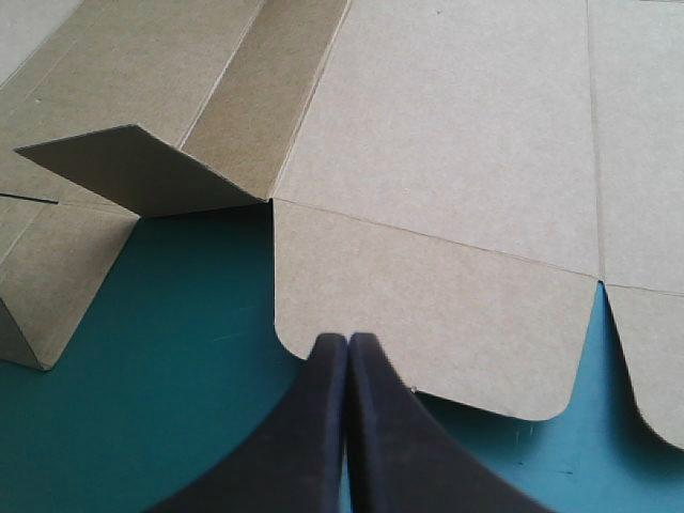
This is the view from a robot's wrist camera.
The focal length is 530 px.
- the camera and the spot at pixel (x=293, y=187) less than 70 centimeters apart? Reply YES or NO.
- YES
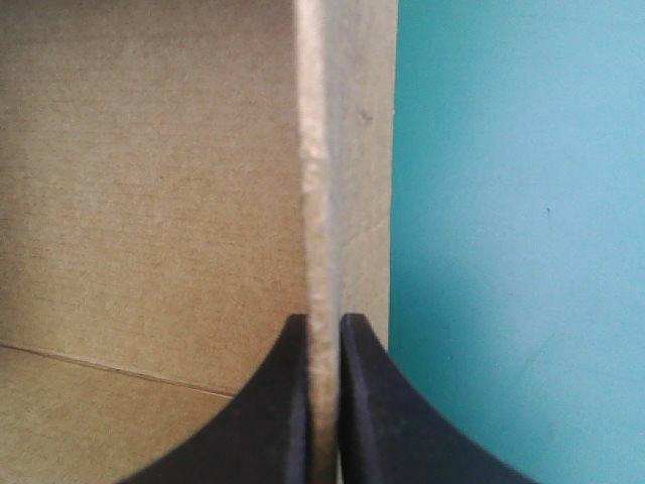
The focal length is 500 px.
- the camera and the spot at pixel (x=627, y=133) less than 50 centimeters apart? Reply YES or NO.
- YES
